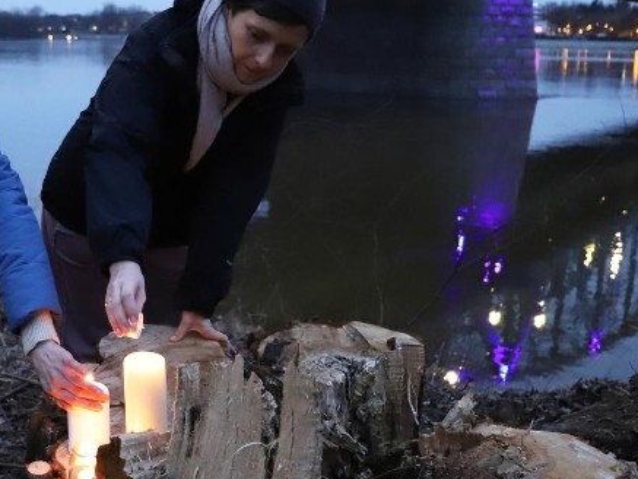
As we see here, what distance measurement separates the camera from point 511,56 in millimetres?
28559

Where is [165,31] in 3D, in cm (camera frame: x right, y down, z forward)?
(-47, -64, 251)

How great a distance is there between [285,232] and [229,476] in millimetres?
9648

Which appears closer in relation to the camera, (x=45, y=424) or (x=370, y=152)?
(x=45, y=424)

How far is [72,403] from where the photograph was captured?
6.59ft

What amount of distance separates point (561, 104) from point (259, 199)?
29.1m

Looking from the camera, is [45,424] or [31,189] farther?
[31,189]

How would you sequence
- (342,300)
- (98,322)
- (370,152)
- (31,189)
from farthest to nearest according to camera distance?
(370,152) > (31,189) > (342,300) > (98,322)

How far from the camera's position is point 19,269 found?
2.18 m

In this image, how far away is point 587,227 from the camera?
12530mm

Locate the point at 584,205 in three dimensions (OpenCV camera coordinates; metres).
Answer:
(4.30, -0.56, 14.34)

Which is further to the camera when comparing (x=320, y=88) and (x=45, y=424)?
(x=320, y=88)

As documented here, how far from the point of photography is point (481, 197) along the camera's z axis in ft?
48.8

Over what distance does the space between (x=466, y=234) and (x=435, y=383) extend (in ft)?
21.9

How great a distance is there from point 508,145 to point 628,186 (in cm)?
492

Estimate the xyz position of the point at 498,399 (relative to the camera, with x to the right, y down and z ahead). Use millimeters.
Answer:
(1024, 927, 4995)

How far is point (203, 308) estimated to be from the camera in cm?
258

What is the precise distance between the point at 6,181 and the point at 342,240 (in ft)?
29.9

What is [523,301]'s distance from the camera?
8776 mm

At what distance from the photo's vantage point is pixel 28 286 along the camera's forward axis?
84.9 inches

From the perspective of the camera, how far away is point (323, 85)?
31190 millimetres

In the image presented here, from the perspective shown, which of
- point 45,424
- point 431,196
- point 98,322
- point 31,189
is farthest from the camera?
point 431,196

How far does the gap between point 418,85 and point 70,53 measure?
33088 mm
